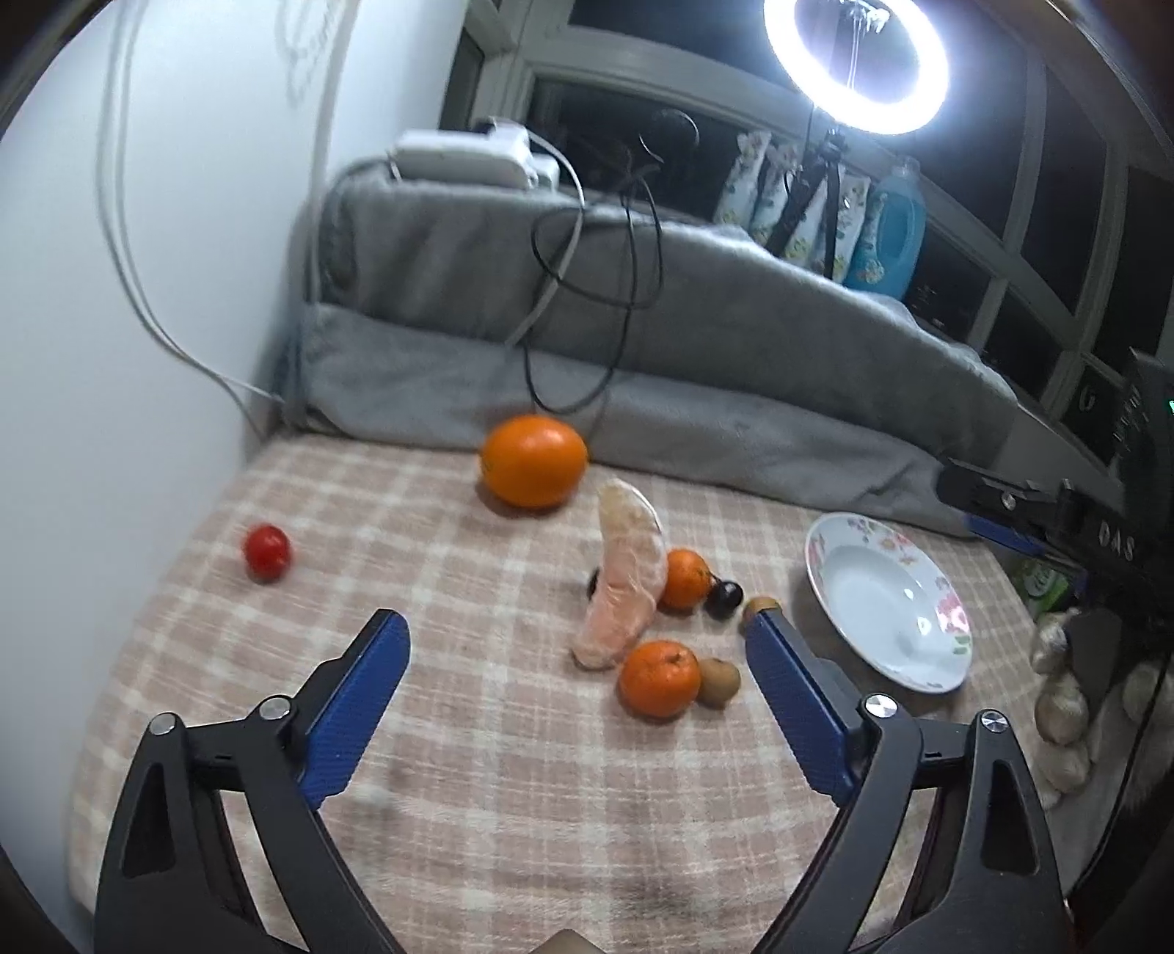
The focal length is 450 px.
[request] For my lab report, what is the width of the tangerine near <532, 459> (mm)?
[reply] 70 mm
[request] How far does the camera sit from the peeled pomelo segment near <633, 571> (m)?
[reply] 0.249 m
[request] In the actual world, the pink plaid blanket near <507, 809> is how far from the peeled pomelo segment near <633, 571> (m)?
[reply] 0.144 m
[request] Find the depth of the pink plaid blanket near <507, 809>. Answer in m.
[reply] 0.159 m
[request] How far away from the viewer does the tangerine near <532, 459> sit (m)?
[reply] 0.294 m
